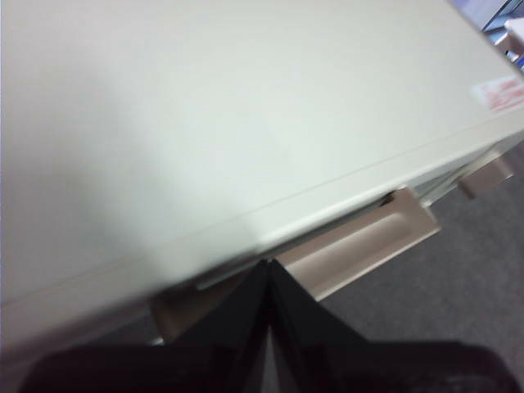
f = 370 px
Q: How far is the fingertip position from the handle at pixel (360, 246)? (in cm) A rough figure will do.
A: about 6 cm
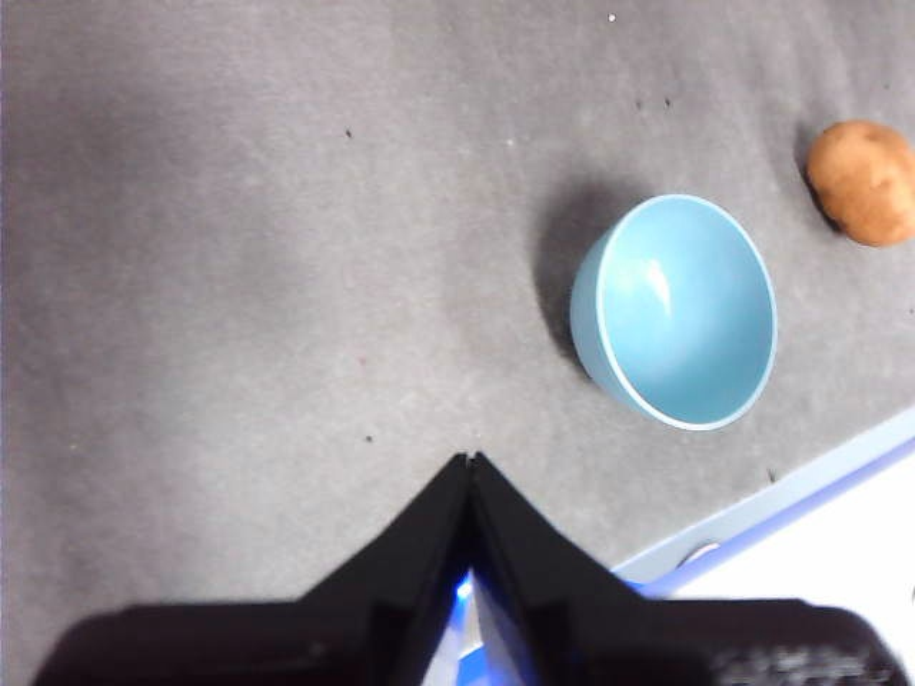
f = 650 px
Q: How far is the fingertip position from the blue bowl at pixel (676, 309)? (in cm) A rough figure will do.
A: about 29 cm
